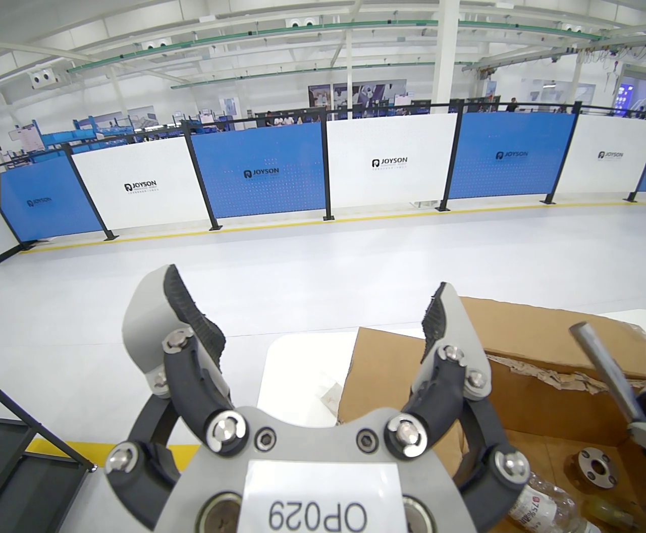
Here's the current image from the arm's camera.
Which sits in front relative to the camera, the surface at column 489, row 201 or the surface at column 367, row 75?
surface at column 489, row 201
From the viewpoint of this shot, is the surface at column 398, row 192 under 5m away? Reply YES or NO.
YES
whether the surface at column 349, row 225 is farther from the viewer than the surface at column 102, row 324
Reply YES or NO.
YES
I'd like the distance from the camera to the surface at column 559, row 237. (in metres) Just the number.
2.22
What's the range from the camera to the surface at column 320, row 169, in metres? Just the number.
2.65
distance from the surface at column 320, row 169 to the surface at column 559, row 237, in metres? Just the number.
2.51
